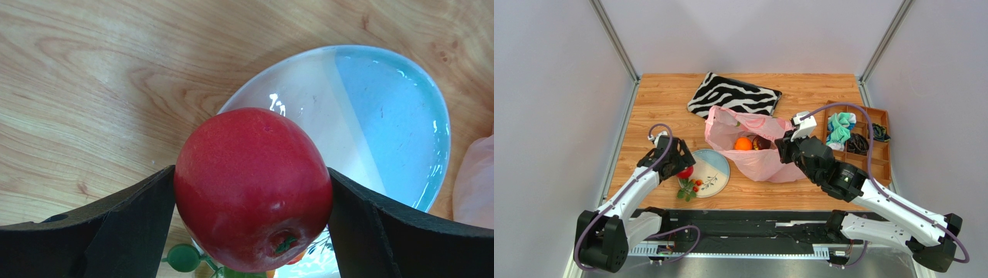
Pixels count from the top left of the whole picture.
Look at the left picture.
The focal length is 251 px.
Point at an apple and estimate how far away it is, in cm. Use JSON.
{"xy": [254, 188], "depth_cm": 9.6}
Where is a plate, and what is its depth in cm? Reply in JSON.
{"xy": [394, 116], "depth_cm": 18.1}
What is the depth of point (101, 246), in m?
0.07
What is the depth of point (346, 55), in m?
0.15
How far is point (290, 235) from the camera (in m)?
0.10
